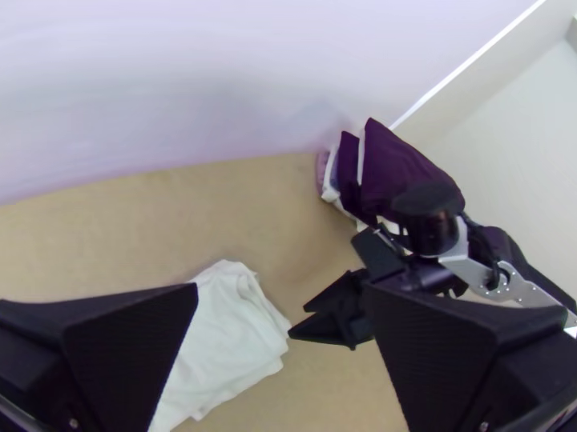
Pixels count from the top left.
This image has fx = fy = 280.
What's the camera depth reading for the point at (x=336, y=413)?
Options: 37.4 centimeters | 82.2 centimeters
37.4 centimeters
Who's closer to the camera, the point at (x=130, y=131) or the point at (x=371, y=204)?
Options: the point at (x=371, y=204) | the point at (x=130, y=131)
the point at (x=130, y=131)
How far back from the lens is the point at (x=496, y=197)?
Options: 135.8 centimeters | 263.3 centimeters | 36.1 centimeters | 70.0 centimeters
135.8 centimeters
